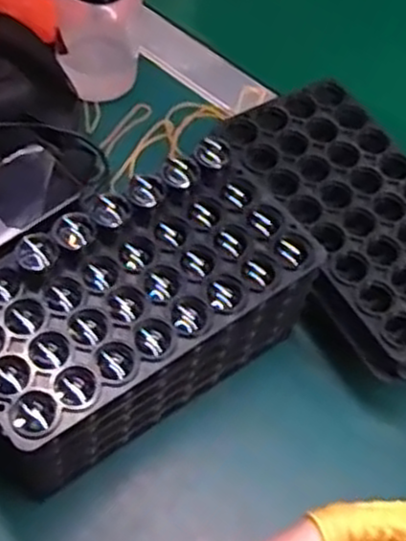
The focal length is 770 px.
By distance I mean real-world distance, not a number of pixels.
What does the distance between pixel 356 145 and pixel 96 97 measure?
19.7 cm

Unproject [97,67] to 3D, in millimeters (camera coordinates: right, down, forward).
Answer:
(-78, -148, 563)

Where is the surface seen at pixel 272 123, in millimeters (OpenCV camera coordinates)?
(45, -96, 515)

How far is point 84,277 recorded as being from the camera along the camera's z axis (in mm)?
408

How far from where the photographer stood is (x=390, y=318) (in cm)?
45.1

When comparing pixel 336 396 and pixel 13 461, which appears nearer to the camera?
pixel 13 461

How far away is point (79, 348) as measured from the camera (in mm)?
380

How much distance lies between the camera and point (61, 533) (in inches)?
16.96

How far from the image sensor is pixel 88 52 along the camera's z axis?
0.557 meters

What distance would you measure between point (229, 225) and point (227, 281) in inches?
1.39

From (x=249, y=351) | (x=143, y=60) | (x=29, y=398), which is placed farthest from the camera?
(x=143, y=60)

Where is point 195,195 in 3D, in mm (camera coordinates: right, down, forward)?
(-4, -42, 437)

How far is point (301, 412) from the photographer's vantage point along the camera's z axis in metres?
0.468

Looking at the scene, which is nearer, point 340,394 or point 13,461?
point 13,461

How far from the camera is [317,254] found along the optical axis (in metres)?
0.423

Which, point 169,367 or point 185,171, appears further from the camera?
point 185,171

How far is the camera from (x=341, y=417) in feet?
1.548

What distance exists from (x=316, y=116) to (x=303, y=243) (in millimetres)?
130

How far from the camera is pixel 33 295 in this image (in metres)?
0.393

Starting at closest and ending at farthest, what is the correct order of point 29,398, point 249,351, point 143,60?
point 29,398
point 249,351
point 143,60

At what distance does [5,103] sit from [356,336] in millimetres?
294

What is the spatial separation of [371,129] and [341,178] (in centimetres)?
4.3

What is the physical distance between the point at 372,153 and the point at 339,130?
0.026m
